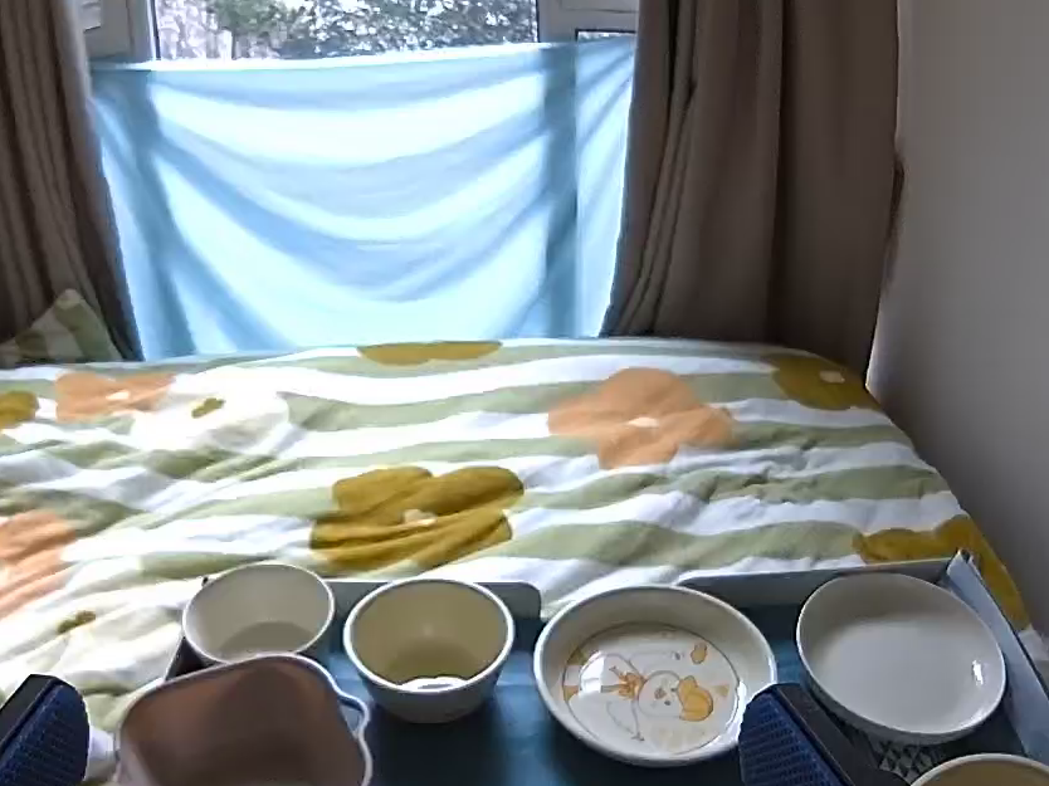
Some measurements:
On screen, must the pink square bowl located at [234, 777] move down or up to reach the plain white plate located at [899, 658]?
Answer:
Up
The white bowl located at [255, 614] stays put; if you carried the cream bowl located at [429, 648] there, would you move it right or left across the image?
Answer:
Left
relative to the cream bowl located at [429, 648], is the duck-print plate located at [655, 673] left or right in the picture?
Answer:
Right
